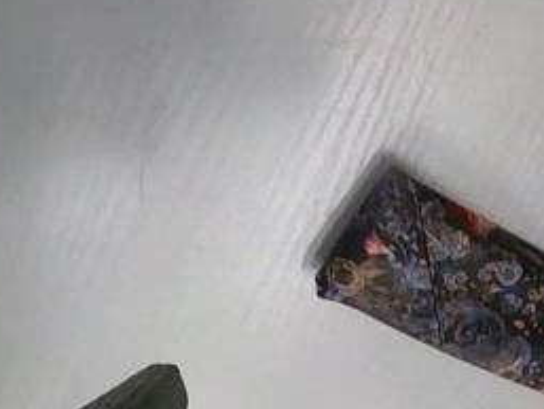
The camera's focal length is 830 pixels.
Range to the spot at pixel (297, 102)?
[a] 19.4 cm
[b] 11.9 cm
a
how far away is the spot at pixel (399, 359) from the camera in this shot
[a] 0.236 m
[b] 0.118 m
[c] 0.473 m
a
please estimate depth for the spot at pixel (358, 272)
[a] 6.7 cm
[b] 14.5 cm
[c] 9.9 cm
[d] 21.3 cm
d
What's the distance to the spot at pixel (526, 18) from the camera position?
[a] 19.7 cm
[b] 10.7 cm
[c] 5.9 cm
a
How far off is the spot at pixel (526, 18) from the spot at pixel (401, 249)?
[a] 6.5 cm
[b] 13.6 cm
a
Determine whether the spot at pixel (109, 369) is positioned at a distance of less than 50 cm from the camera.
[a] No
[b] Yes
b
